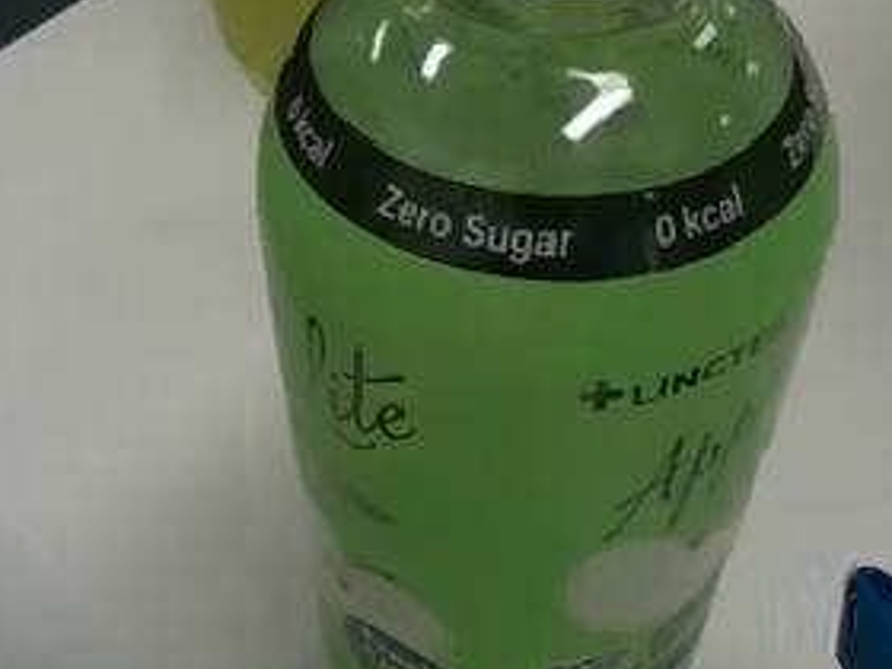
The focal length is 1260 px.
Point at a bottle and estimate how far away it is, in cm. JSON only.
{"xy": [543, 250], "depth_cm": 11.1}
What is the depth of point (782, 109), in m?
0.117
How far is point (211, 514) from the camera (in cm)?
28.2
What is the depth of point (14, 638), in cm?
26.3
